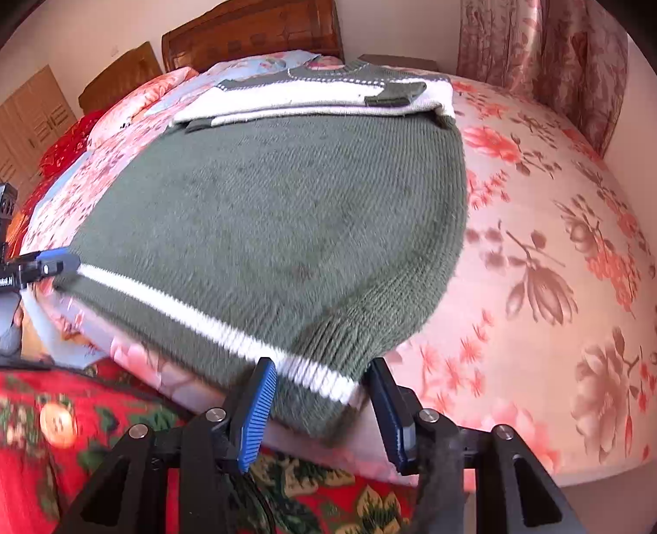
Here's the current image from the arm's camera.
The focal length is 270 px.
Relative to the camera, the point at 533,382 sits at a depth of 0.104 metres.
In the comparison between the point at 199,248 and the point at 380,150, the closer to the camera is the point at 199,248.
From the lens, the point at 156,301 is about 0.154 metres away.
